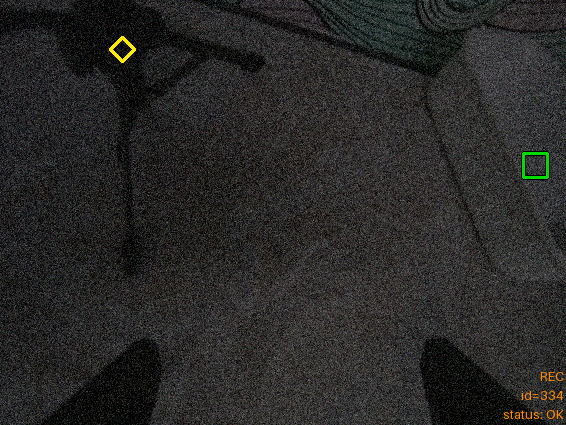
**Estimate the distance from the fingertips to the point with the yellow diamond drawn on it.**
15.9 cm.

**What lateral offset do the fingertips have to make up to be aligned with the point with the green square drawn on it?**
31.8 cm to the right.

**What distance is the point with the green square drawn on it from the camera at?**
36.0 cm.

